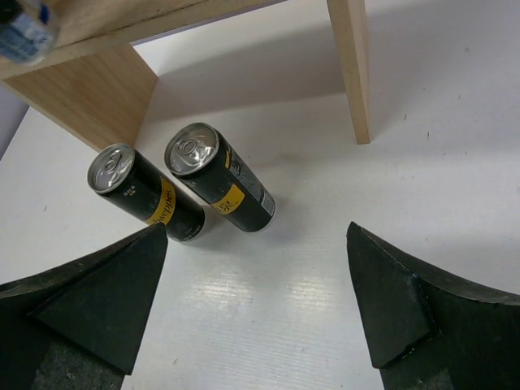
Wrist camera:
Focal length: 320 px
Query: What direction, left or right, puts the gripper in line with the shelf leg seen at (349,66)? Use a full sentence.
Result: Measured against the claw, the shelf leg seen at (349,66) lies right.
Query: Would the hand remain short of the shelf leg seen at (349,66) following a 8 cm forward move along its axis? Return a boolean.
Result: True
